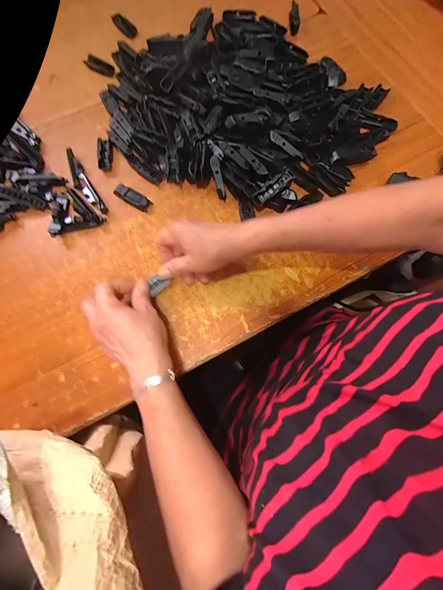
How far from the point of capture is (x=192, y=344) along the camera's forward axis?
38.0cm

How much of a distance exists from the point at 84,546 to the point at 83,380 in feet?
0.70

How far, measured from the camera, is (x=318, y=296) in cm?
39.3

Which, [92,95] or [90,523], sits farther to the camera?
[92,95]

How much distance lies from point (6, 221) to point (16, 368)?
23.2 centimetres

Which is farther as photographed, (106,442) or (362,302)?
(362,302)

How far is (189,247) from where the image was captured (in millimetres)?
333

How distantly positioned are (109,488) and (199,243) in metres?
0.25

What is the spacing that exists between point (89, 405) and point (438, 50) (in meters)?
0.86

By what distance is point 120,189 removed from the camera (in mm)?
432

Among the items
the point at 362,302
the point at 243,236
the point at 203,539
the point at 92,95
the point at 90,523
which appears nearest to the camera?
the point at 90,523

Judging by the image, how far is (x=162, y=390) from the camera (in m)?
0.28

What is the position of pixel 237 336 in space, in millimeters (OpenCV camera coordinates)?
(22, 58, 382)

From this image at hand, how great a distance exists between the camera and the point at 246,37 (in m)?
0.49

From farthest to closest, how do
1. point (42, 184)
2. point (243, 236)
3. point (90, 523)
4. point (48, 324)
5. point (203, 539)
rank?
point (42, 184)
point (48, 324)
point (243, 236)
point (203, 539)
point (90, 523)

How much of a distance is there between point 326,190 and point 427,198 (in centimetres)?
19.1

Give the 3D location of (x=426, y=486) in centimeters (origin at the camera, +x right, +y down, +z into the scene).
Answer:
(11.1, 10.4, 14.7)

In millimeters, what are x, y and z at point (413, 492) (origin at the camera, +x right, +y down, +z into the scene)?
(105, 108, 148)

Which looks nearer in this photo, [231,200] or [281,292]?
[281,292]

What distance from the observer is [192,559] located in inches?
8.70

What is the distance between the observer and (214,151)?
43.1 cm

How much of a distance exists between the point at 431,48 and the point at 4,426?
3.109ft

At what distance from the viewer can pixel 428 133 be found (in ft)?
1.51
